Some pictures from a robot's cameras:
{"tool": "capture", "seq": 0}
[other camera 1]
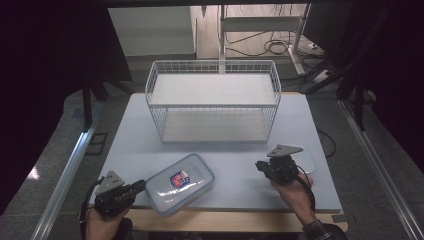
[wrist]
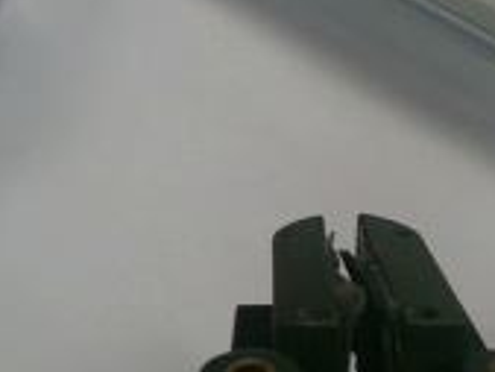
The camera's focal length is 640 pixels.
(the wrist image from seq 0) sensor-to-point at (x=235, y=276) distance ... 18.3 cm.
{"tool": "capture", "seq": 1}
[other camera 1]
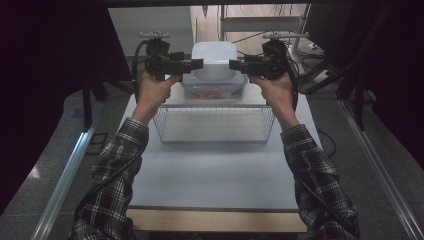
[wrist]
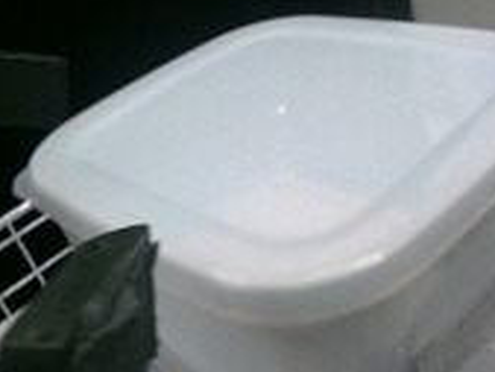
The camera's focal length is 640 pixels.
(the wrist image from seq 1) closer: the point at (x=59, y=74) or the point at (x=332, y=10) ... The point at (x=59, y=74).
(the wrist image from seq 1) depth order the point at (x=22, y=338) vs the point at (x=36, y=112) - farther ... The point at (x=36, y=112).
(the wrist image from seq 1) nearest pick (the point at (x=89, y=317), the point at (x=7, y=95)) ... The point at (x=89, y=317).
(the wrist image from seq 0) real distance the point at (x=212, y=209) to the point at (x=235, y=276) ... 2.4 cm.
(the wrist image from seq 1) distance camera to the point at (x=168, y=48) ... 137.9 cm.
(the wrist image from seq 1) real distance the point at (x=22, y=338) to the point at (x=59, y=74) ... 17.2 cm.
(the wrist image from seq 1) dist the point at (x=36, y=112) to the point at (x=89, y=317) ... 17.0 cm.
